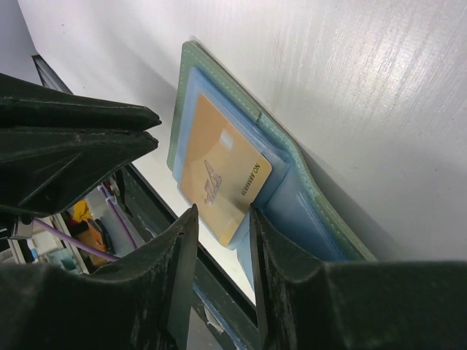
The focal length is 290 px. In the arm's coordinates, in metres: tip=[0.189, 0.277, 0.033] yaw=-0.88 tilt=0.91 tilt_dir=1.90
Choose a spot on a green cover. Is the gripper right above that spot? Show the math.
Green cover: pixel (195, 56)
Spot straight below the gripper: (237, 206)
Offset right in the image ≈ -0.038 m
Offset up in the image ≈ 0.070 m
Image right, in the arm's axes = (cos(yaw), sin(yaw)) = (cos(-0.88), sin(-0.88)) = (0.637, -0.771)
Image up, in the arm's axes = (-sin(yaw), cos(yaw)) = (0.771, 0.637)
Move = offset right × image right + offset up × image up = -0.038 × (0.637, -0.771) + 0.070 × (0.771, 0.637) = (0.030, 0.074) m
Target = tip + move = (0.189, 0.277) + (0.030, 0.074) = (0.219, 0.351) m
Length of the move = √(0.030² + 0.074²) = 0.080 m
Lined up (within 0.02 m)? 0.080 ≥ 0.02, so no
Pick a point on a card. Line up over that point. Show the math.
Card: pixel (226, 173)
Spot straight below the gripper: (237, 206)
Offset right in the image ≈ -0.008 m
Offset up in the image ≈ 0.017 m
Image right, in the arm's axes = (cos(yaw), sin(yaw)) = (cos(-0.88), sin(-0.88)) = (0.637, -0.771)
Image up, in the arm's axes = (-sin(yaw), cos(yaw)) = (0.771, 0.637)
Move = offset right × image right + offset up × image up = -0.008 × (0.637, -0.771) + 0.017 × (0.771, 0.637) = (0.008, 0.017) m
Target = tip + move = (0.189, 0.277) + (0.008, 0.017) = (0.197, 0.294) m
Length of the move = √(0.008² + 0.017²) = 0.019 m
Lined up before the move (within 0.02 m)? 0.019 < 0.02, so yes
